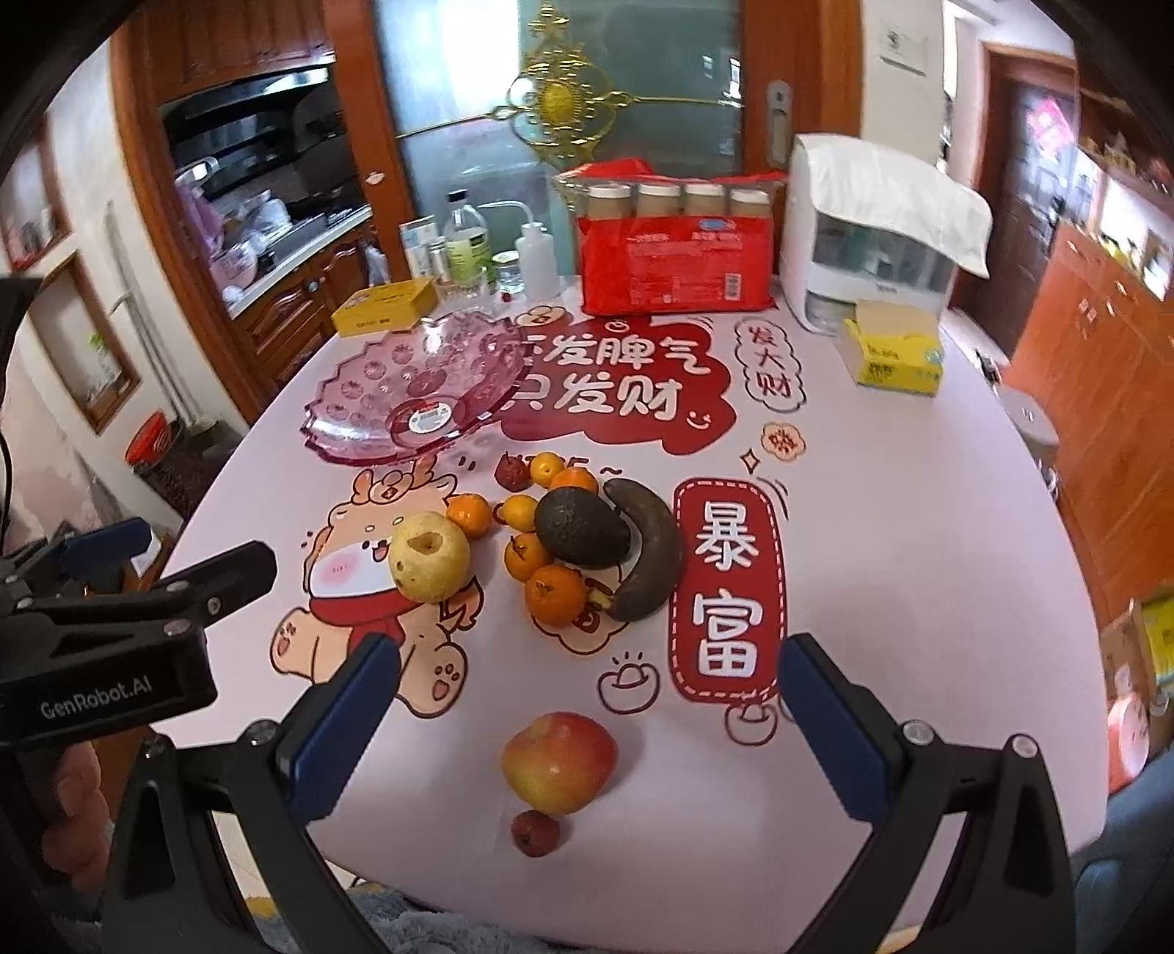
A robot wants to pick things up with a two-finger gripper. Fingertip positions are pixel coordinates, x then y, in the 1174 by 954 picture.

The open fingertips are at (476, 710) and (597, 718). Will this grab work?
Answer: No

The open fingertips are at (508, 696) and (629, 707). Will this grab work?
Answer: No

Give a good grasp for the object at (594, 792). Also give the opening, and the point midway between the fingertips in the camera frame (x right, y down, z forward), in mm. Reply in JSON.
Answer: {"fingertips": [[521, 817], [599, 708]], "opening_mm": 88, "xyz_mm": [-17, 160, 245]}

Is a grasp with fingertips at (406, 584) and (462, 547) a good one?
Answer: No

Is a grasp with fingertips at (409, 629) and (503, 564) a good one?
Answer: No

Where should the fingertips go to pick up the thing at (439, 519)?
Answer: [[390, 597], [478, 534]]

